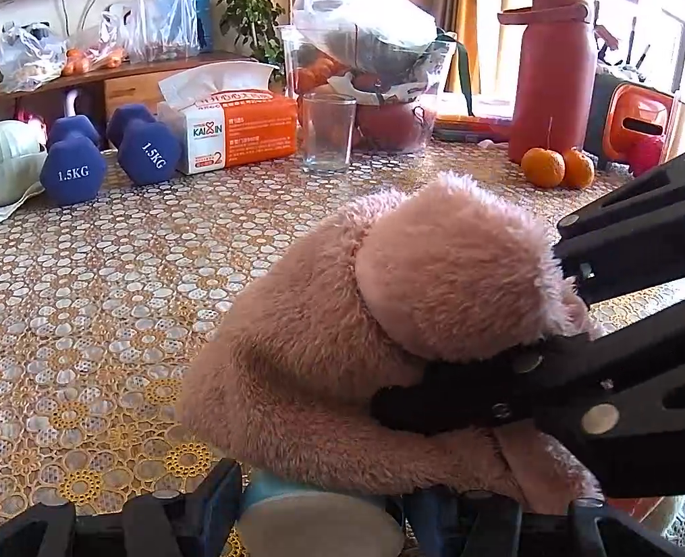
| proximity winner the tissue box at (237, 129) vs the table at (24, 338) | the table |
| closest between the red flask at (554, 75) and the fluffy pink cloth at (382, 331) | the fluffy pink cloth |
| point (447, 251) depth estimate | 0.092 meters |
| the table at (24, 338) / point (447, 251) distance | 0.264 meters |
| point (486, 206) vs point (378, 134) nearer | point (486, 206) |
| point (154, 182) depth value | 0.468 meters |
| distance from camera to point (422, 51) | 0.557 meters |
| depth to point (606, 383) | 0.086 meters |
